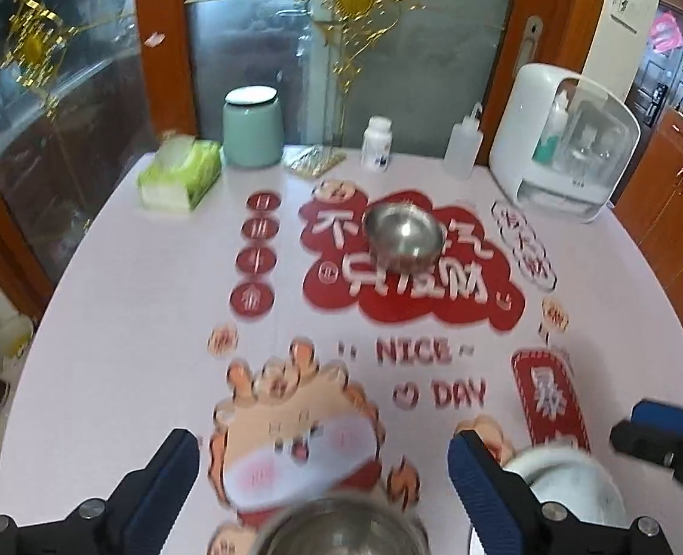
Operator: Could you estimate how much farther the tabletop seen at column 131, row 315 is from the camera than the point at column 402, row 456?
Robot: Approximately 79mm.
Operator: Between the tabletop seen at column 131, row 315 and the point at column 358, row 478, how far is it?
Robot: Approximately 337mm.
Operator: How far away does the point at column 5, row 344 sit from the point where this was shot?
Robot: Approximately 957mm.
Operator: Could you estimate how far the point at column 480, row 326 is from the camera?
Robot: Approximately 460mm.
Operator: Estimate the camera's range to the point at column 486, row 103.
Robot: Approximately 686mm.
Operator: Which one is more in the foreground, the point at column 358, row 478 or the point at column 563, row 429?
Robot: The point at column 358, row 478.
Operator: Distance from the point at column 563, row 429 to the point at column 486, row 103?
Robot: Approximately 644mm.
